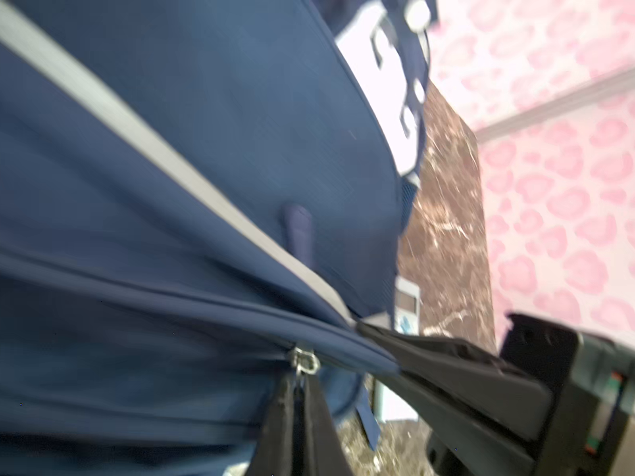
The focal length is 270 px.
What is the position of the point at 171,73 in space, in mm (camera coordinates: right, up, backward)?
(-47, 49, -81)

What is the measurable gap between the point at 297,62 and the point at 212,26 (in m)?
0.04

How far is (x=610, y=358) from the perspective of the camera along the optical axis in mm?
115

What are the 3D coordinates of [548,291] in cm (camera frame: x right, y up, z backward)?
(53.9, -11.8, -67.3)

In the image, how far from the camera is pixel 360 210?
0.16 metres

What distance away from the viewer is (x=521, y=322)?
0.525ft

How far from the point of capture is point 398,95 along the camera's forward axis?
0.677ft

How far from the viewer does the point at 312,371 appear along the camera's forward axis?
0.09m

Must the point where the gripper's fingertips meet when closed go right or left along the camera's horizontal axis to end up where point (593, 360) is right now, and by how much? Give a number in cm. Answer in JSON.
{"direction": "right", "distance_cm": 11.7}

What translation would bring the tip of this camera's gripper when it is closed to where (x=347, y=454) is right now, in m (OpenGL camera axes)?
(0.039, -0.163, -0.191)

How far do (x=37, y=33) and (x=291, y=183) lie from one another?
8.5 centimetres

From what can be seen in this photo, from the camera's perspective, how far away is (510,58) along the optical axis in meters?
0.59

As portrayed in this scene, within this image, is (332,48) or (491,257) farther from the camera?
(491,257)

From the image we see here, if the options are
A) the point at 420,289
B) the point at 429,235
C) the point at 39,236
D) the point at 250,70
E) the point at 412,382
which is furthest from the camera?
the point at 429,235

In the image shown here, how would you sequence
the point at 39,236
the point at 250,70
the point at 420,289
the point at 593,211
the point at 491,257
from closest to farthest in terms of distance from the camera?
1. the point at 39,236
2. the point at 250,70
3. the point at 420,289
4. the point at 593,211
5. the point at 491,257

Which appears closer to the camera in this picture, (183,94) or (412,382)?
(183,94)

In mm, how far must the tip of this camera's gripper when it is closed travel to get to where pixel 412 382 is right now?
65

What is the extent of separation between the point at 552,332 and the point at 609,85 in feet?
2.65

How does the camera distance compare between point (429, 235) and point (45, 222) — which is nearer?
point (45, 222)

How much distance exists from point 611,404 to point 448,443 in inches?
2.42

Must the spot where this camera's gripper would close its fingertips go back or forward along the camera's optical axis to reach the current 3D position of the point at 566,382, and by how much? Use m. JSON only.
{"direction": "forward", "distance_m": 0.021}

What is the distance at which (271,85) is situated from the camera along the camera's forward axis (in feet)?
0.37

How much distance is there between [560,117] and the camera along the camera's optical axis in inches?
28.07

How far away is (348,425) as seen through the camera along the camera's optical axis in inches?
11.51

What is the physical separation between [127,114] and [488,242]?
0.88 meters

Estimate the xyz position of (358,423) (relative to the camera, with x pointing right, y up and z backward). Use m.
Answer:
(0.045, -0.195, -0.303)

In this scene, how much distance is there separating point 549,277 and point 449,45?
0.55 meters
